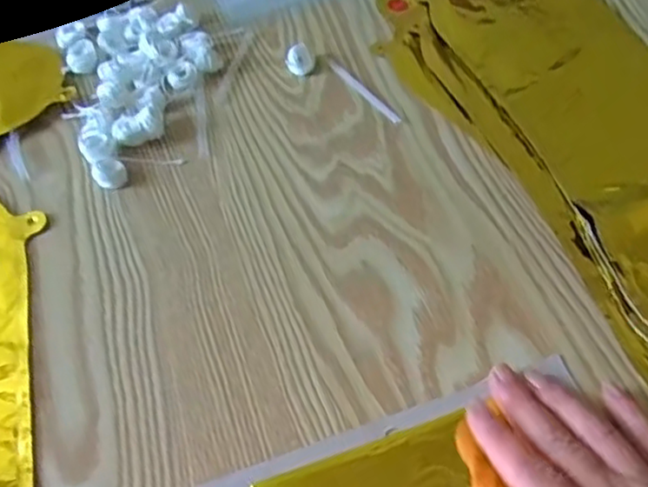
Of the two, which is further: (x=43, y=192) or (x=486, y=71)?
(x=486, y=71)

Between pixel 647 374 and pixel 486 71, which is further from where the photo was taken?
pixel 486 71

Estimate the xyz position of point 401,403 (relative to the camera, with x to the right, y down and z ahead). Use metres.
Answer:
(0.039, 0.080, 0.340)

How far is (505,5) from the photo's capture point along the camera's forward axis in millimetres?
533

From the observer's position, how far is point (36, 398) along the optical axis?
0.344 meters

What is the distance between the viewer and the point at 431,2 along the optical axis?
0.542 metres

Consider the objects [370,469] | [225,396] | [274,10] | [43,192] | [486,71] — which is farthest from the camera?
[274,10]

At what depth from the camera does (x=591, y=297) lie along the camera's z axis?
376mm

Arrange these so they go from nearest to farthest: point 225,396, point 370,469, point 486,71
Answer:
point 370,469
point 225,396
point 486,71

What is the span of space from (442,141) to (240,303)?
0.579 ft

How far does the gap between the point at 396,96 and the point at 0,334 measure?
0.294 metres

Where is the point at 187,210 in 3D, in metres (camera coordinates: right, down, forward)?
(-0.084, -0.020, 0.419)

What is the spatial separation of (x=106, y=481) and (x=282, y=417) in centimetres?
8.7

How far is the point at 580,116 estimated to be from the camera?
462 millimetres

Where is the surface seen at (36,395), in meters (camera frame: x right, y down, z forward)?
(-0.145, 0.077, 0.345)

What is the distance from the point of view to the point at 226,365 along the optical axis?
355mm

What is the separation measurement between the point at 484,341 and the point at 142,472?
0.183m

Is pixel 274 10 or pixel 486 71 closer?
pixel 486 71

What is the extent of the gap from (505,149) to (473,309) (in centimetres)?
12.8

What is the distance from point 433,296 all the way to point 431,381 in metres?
0.052

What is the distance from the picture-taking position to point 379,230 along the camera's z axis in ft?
1.331

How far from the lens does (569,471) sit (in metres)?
0.290

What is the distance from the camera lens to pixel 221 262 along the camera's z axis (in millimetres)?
395
